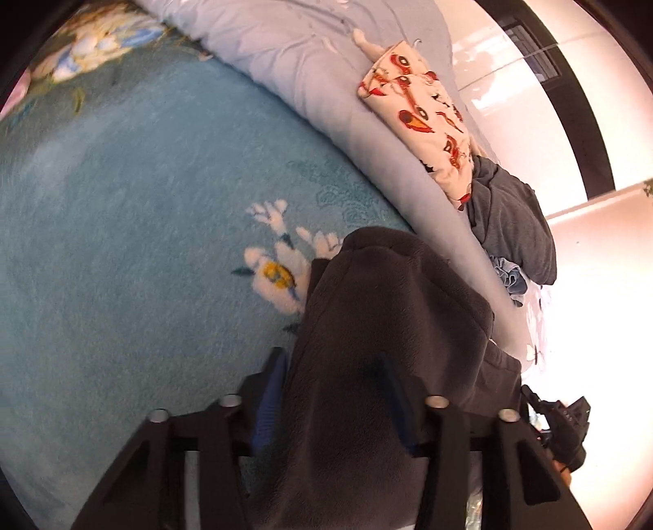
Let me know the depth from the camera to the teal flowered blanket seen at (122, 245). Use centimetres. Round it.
I'd say 11 centimetres.
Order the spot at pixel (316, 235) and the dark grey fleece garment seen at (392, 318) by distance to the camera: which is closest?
The dark grey fleece garment seen at (392, 318) is the nearer one.
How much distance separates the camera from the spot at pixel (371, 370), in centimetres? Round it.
Roughly 12 centimetres.
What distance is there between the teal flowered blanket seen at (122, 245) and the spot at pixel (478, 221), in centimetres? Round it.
About 42 centimetres apart.
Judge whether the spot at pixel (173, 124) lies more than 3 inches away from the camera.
yes
